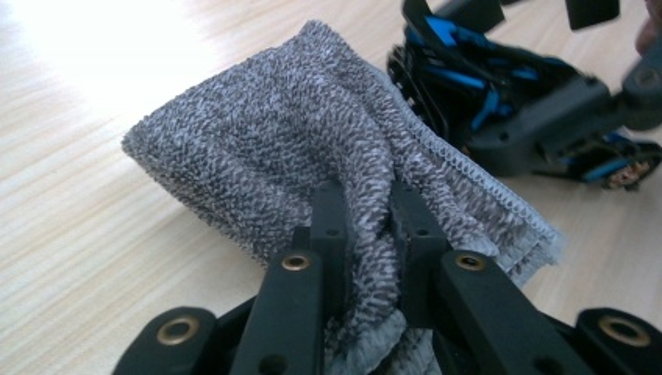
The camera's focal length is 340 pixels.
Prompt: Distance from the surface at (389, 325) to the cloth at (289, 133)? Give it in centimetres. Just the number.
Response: 6.3

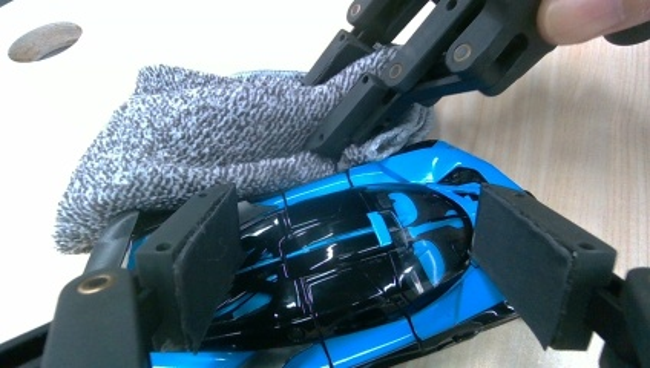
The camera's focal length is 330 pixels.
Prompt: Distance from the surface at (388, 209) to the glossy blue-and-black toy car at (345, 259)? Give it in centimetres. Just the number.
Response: 2.5

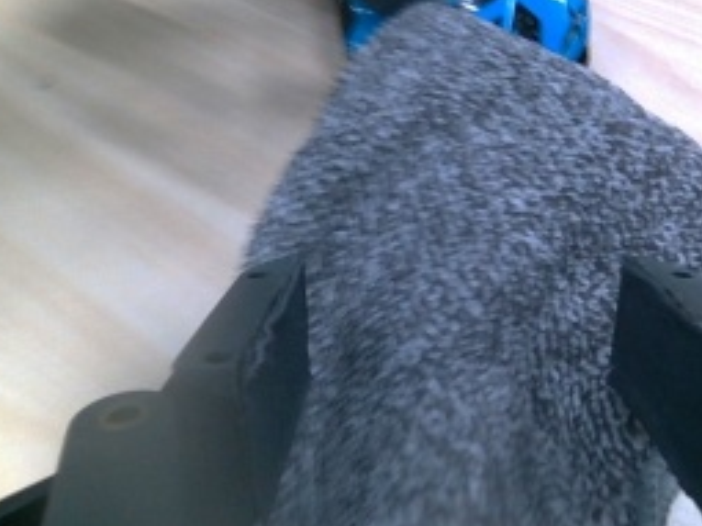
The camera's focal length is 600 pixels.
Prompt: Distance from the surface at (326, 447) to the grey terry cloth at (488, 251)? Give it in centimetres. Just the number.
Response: 5.2

